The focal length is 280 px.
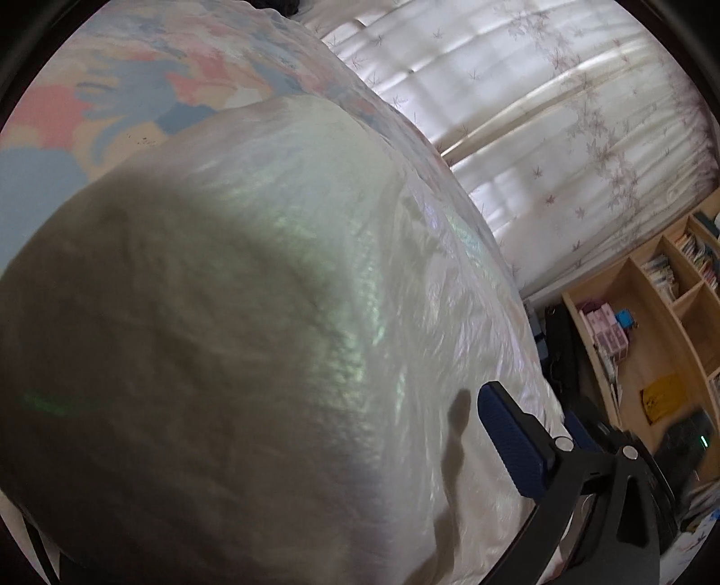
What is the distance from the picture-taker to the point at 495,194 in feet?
3.810

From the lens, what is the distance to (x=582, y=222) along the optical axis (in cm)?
94.0

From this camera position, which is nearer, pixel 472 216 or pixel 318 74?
pixel 318 74

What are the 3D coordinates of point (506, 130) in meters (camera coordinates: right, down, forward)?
(0.651, -0.771, 0.910)

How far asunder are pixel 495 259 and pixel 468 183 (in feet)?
1.745

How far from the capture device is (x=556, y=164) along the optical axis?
926mm

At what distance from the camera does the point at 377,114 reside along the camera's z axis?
21.38 inches

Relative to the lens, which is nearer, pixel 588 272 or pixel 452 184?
pixel 452 184

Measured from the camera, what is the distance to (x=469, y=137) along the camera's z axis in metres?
0.996

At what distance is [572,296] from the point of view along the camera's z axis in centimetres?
114.5

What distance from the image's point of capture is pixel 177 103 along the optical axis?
12.9cm

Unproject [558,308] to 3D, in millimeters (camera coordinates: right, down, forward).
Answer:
(981, 9, 1110)

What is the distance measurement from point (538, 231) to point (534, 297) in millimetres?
373

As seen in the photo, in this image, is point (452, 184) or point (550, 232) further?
point (550, 232)

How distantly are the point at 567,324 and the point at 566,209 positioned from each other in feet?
1.797

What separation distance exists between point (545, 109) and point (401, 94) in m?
0.652

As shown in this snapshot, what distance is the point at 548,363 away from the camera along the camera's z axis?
1.028 meters
